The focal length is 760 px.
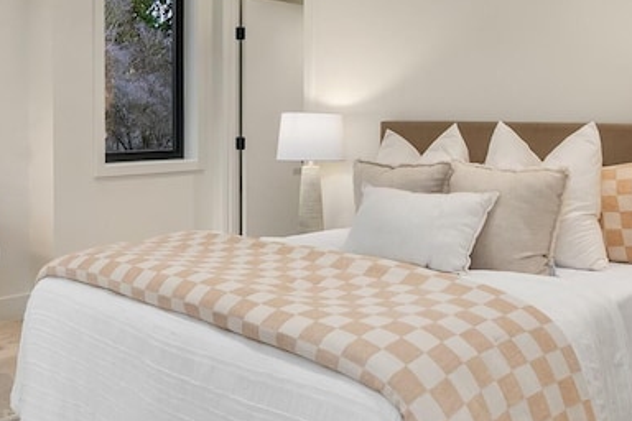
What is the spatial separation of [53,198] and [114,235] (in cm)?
48

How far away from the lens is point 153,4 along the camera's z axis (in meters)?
4.75

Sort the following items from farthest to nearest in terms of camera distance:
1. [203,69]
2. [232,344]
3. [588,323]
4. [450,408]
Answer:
[203,69] → [588,323] → [232,344] → [450,408]

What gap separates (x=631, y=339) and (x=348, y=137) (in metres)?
2.10

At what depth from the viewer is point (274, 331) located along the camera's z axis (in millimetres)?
1802

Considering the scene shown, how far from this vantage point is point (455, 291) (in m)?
2.08

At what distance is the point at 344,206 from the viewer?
4291mm

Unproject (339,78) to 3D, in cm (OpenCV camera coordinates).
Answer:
(13, -74, 423)

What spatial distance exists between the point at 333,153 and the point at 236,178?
113 centimetres

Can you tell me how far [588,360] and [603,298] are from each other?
31 centimetres

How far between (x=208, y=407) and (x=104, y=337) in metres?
0.51

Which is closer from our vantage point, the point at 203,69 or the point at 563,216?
the point at 563,216

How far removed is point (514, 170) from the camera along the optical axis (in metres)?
2.92

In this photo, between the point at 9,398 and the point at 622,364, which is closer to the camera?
the point at 622,364

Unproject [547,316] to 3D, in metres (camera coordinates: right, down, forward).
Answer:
(0.61, 0.28, 2.10)

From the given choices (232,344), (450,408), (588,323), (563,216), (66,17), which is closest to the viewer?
(450,408)

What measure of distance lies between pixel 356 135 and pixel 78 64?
163 cm

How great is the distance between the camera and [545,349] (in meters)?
1.96

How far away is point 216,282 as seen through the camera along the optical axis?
2.10 meters

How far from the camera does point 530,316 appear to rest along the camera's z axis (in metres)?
2.01

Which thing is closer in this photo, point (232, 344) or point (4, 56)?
point (232, 344)

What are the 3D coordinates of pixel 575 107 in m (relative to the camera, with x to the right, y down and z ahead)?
(1.10, -0.44, 3.34)

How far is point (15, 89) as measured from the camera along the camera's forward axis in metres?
4.24
